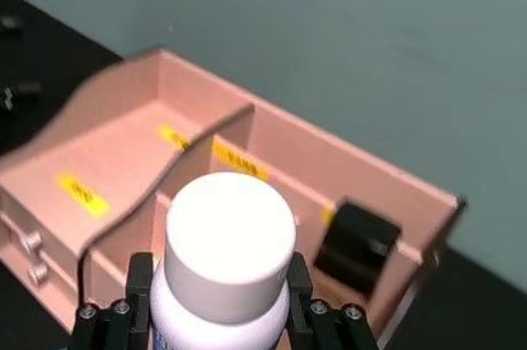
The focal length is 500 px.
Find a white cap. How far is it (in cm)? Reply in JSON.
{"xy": [231, 233], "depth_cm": 12.8}
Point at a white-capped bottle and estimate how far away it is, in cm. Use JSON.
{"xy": [220, 293], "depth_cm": 12.1}
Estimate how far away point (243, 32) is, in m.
0.570
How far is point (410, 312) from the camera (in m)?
0.402
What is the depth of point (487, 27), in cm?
40.1
